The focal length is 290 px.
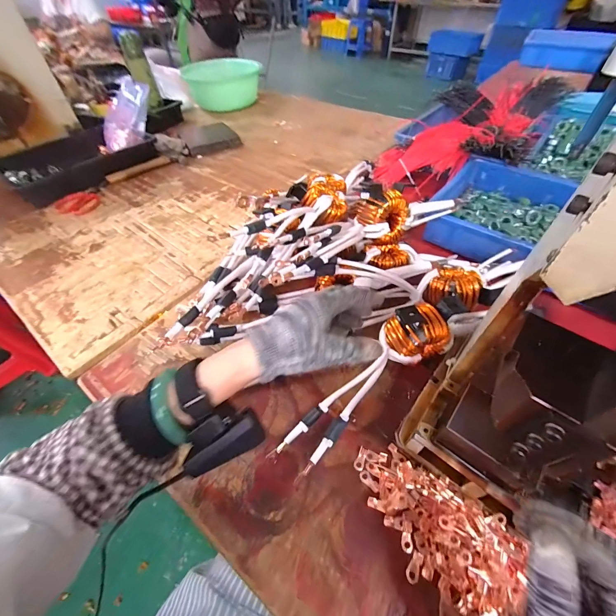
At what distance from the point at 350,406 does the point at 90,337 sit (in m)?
0.421

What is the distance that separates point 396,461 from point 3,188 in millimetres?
1122

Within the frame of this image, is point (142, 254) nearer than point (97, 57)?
Yes

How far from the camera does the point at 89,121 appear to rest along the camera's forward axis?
102.2 cm

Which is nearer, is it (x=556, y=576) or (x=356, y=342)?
(x=556, y=576)

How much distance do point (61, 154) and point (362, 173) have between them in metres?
0.872

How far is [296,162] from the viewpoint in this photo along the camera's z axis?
83.8cm

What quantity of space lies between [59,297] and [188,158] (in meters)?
0.565

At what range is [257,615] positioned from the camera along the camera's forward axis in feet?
1.142

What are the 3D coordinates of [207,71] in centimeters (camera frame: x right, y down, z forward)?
(-36.9, -86.6, 107.4)

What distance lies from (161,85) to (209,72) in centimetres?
17.9

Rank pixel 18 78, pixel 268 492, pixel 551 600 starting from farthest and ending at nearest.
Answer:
pixel 18 78 → pixel 268 492 → pixel 551 600

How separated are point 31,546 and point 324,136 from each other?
1.114 meters

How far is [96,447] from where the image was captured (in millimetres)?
224

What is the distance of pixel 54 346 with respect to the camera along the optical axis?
45.9 cm

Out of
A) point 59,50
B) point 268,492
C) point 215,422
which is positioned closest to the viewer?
point 215,422

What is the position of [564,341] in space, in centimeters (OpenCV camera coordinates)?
(19.1, 2.5, 21.9)

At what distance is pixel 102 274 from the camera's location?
563mm

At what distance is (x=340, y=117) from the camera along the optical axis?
1.129 metres

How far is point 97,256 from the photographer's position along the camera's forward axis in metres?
0.598

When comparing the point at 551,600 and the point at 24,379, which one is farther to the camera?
the point at 24,379

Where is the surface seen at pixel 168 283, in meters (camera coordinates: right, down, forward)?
(-0.258, -0.046, 0.542)

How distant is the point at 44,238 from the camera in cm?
64.0
